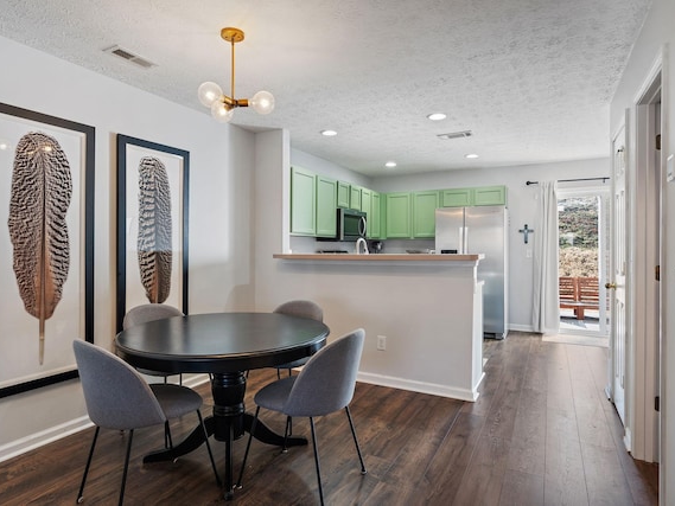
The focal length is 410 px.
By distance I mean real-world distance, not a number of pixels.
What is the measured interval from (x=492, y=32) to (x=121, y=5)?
1.92 m

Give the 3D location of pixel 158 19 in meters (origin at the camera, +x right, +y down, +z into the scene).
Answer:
(-0.92, -1.20, 2.12)

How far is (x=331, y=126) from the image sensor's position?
400cm

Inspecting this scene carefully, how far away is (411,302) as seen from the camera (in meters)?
3.45

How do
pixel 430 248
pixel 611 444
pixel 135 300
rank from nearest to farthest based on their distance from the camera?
pixel 611 444 < pixel 135 300 < pixel 430 248

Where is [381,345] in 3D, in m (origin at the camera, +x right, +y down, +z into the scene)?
(0.38, 0.80, 3.59)

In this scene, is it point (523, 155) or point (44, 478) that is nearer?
point (44, 478)

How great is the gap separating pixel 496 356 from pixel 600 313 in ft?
6.22

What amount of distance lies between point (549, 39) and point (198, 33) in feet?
6.46

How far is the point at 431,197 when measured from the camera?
6231mm

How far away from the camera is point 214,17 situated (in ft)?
6.90

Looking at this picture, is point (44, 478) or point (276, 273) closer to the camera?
point (44, 478)

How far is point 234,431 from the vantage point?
2.36 metres

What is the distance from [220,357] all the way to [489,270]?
4.60 meters

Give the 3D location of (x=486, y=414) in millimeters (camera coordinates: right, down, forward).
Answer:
(1056, 1142, 2954)

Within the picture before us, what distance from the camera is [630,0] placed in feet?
6.56

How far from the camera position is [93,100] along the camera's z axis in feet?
9.11

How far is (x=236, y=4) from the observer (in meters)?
1.99

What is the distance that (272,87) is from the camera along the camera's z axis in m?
3.05

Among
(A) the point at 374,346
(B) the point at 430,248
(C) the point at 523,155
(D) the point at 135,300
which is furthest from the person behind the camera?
(B) the point at 430,248

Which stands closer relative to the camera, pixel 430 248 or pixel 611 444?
pixel 611 444

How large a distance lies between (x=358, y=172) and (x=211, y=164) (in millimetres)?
3146

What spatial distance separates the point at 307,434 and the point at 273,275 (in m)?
1.83
